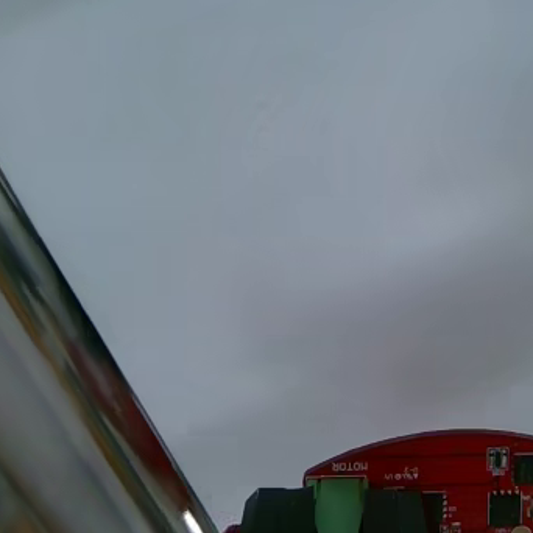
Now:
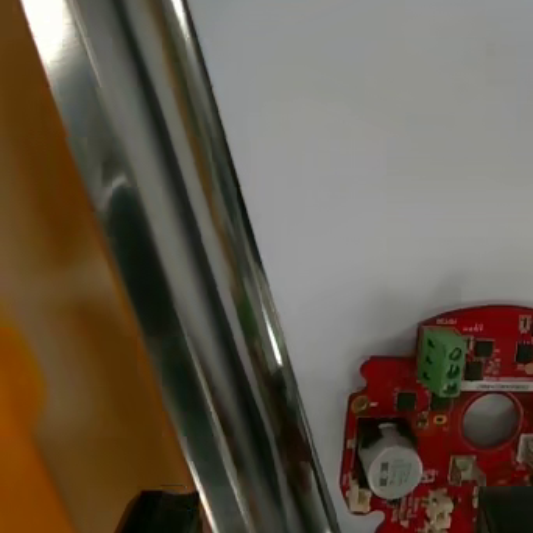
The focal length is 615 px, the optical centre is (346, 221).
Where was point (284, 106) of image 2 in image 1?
[81, 170]
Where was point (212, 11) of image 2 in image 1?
out of view
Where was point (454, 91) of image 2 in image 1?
[273, 116]
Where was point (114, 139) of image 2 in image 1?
out of view
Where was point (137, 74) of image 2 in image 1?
out of view
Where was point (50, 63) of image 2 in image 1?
out of view
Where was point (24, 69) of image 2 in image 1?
out of view
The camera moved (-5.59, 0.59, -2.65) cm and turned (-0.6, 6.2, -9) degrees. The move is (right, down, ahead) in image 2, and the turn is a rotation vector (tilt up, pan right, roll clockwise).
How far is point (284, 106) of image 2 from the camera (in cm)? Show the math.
Match in image 1: (81, 170)
Lens distortion: small
With the camera's turn undone = (81, 170) rotated by (0.6, -6.2, 9) degrees = (10, 112)
Parallax in x = 10 - 284 = -274 px
Pixels from centre = 10 - 346 = -336 px
Depth = (focal length × move right - pixels from centre × move ahead) / parallax = (615 × (-5.59) - (-336) × (-2.65)) / (-274) = (-3437.85 - 890.4) / (-274) = -4328.25 / (-274) = 15.8 cm
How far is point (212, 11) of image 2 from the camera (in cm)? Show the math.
Match in image 1: out of view, so can't triangulate
Depth by eye ≈ 14.8 cm
